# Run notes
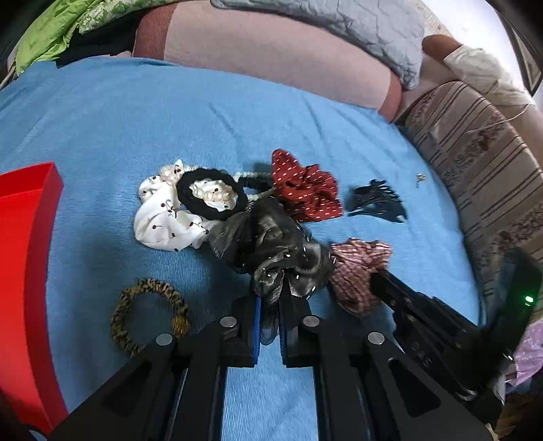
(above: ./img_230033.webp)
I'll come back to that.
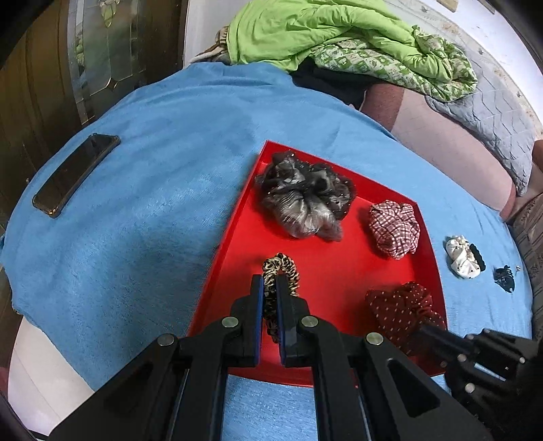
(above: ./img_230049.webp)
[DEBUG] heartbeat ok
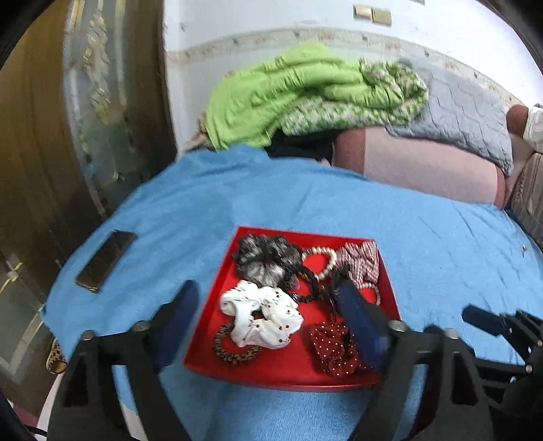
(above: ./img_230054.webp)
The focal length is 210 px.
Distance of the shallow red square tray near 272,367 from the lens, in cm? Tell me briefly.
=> Somewhere near 18.9 cm.
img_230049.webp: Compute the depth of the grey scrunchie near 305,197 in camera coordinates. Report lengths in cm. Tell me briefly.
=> Around 18.8 cm.
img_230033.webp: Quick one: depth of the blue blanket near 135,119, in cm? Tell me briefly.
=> 20.5 cm, roughly.
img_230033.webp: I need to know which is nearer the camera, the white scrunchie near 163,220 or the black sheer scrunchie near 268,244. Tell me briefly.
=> The black sheer scrunchie, by the look of it.
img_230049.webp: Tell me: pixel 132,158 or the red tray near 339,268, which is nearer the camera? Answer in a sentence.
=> The red tray near 339,268 is nearer the lens.
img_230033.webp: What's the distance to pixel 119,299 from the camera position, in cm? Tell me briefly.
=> About 11.5 cm from the camera.
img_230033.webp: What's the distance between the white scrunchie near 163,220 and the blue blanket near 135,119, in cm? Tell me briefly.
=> Looks like 18.3 cm.
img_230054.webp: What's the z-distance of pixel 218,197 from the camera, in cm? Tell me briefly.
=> Approximately 48.2 cm.
